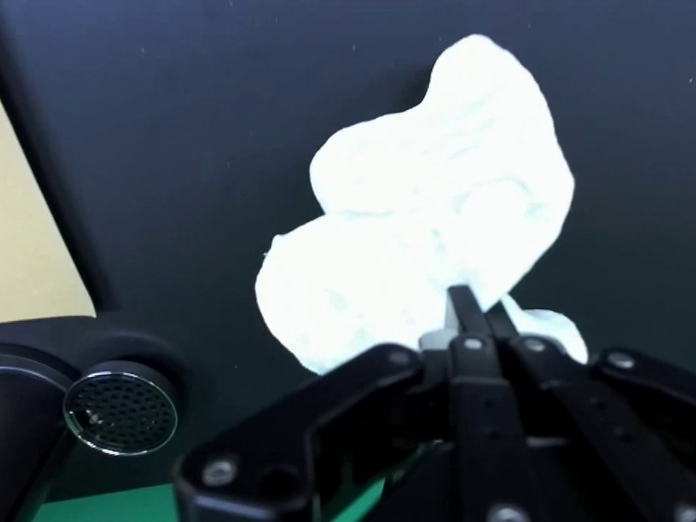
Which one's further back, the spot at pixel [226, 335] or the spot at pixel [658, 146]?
spot at pixel [226, 335]
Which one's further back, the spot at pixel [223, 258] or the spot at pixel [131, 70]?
spot at pixel [223, 258]
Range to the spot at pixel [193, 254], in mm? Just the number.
423
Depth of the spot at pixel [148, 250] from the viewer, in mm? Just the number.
420
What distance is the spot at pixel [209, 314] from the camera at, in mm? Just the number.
449
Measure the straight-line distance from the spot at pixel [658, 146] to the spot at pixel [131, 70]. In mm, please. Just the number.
384
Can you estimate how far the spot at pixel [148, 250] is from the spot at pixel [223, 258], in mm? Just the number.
57
